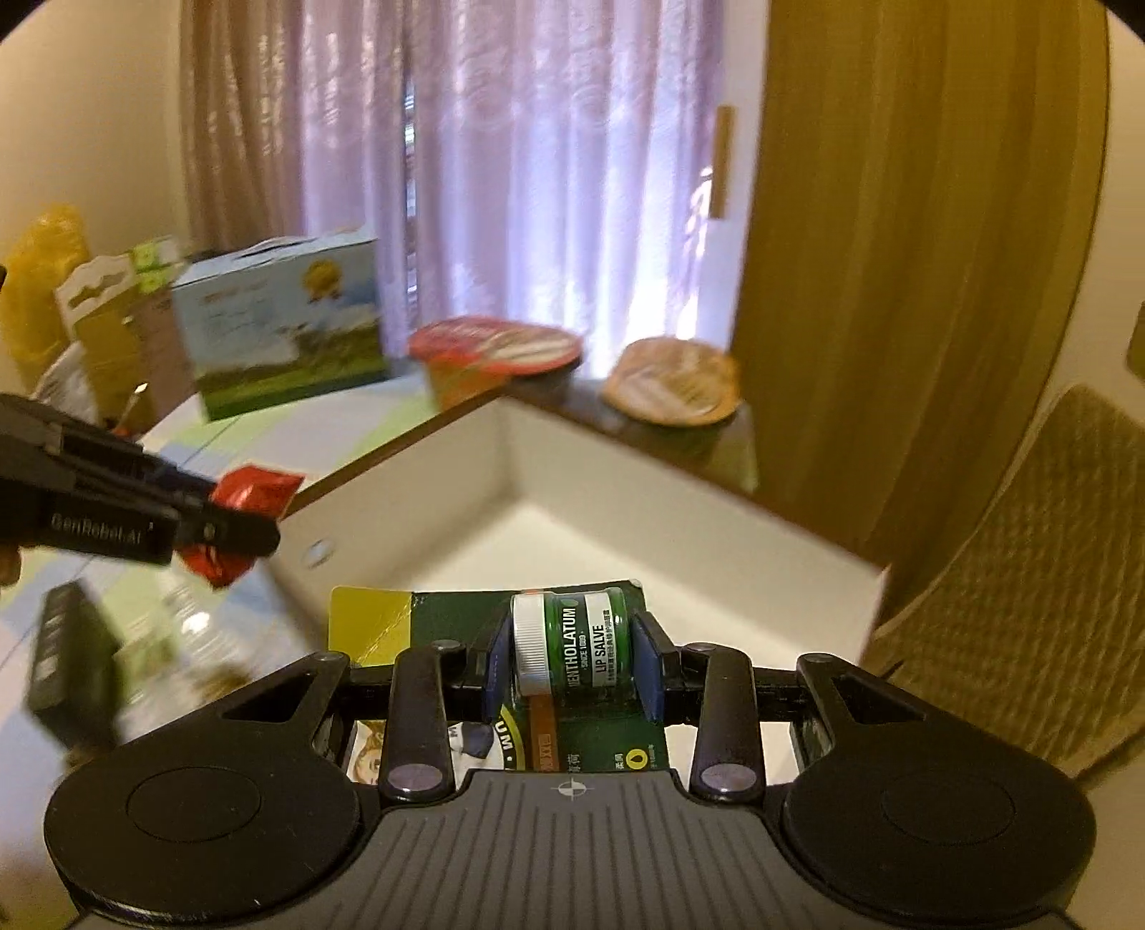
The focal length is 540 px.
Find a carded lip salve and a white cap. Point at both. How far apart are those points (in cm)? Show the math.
Carded lip salve: pixel (570, 641), depth ≈ 12.7 cm
White cap: pixel (530, 641), depth ≈ 12.7 cm
Offset in the image plane ≈ 1.0 cm
Depth offset = 12.7 − 12.7 = 0.0 cm
Total distance = √(offset in the image plane² + depth offset²) = √(1.0² + 0.0²) = 1.0 cm
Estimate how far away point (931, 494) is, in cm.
69.1
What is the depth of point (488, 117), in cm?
116.0
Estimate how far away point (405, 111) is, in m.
1.146
